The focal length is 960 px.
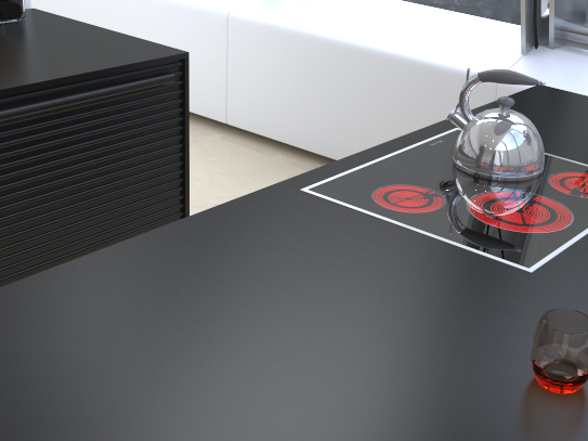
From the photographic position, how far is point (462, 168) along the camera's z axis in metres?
2.23

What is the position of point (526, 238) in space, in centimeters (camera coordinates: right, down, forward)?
(46, 4, 188)

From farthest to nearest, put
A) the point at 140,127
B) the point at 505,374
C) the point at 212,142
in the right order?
1. the point at 212,142
2. the point at 140,127
3. the point at 505,374

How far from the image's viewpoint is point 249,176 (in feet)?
14.8

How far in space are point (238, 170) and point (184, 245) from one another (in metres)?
2.77

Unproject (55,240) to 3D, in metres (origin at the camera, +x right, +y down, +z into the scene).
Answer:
(-0.71, 0.06, 2.96)

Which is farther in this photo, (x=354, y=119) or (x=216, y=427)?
(x=354, y=119)

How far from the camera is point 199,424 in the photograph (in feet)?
4.27

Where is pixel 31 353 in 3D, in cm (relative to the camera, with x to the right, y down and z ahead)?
(-38, 19, 145)

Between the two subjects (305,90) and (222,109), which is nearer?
(305,90)

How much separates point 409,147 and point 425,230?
19.6 inches

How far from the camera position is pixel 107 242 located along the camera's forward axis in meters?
3.11

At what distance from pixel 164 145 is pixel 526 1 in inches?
65.6

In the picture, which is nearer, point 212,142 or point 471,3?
point 471,3

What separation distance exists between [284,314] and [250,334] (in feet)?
0.27

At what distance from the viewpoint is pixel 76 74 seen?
111 inches

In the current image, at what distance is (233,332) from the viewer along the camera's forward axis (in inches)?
59.9

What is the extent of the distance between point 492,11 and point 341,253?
9.48 ft

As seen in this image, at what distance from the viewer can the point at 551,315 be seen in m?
1.41

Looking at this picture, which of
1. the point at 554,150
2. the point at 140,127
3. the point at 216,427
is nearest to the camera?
the point at 216,427

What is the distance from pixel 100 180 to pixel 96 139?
132 millimetres

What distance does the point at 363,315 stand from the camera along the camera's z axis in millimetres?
1581

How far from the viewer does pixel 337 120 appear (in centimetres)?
451
